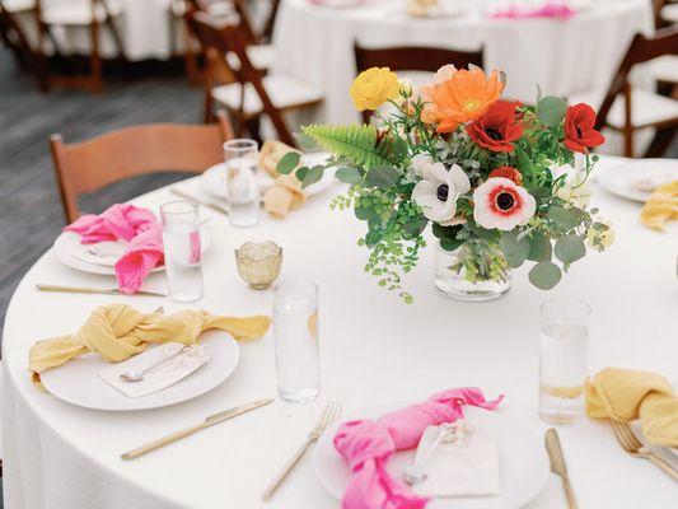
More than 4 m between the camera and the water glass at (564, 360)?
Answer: nope
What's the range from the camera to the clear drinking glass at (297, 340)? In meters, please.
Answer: 1.94 m
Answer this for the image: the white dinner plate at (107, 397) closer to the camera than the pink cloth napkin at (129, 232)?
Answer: yep
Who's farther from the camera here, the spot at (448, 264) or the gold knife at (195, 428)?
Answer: the spot at (448, 264)
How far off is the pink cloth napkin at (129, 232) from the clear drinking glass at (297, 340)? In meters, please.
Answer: 0.60 m
